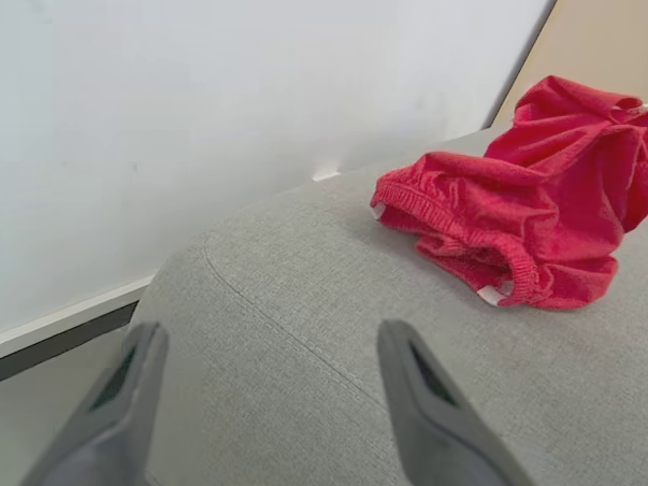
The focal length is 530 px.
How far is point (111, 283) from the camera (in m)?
0.707
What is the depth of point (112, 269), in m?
0.693
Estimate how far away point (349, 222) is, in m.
0.440
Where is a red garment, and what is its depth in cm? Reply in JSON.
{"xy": [519, 212], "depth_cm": 37.0}
